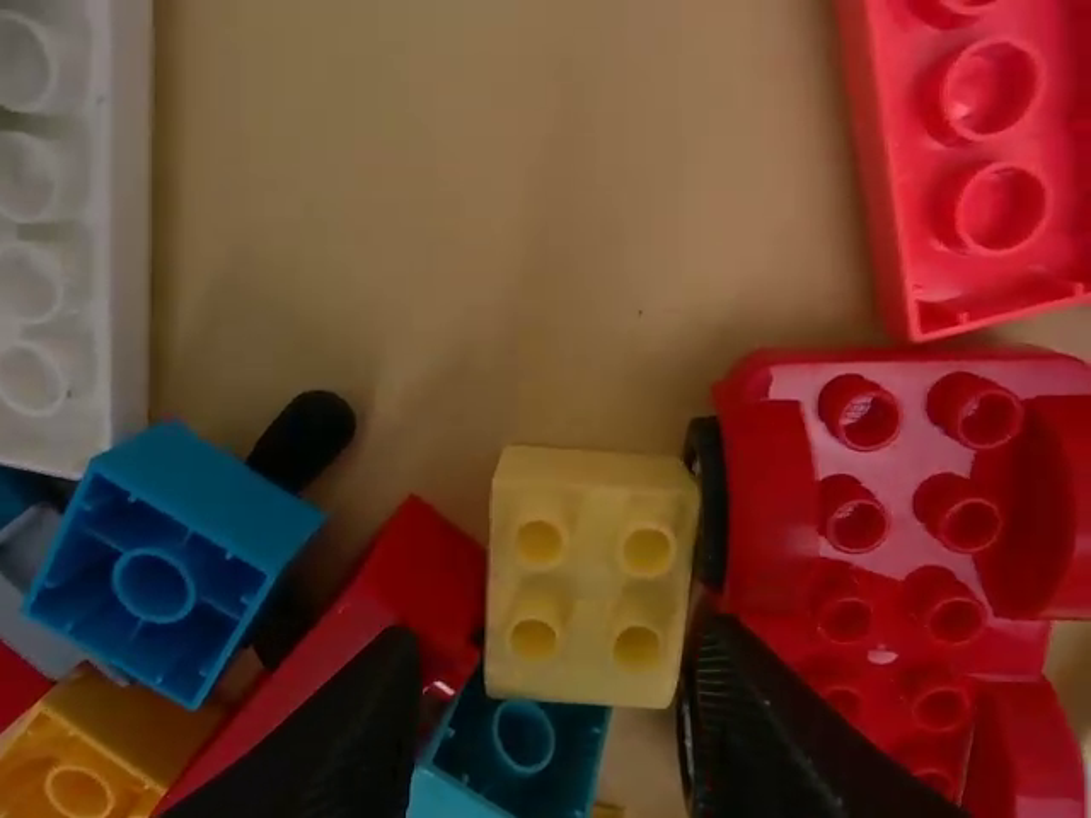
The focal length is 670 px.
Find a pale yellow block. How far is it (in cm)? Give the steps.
Position in the image: (592, 532)
Edges: (579, 701), (598, 451)
Apparent size = sqrt((598 - 579)^2 + (701 - 451)^2) = 251 px
True size ≈ 4.2 cm
Depth = focal length * true size / apparent size = 670 * 4.2 / 251 = 11.2 cm
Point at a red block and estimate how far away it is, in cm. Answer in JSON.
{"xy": [967, 89], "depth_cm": 9.3}
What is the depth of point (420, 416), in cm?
12.3
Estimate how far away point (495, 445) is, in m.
0.124
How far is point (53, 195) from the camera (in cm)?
10.5
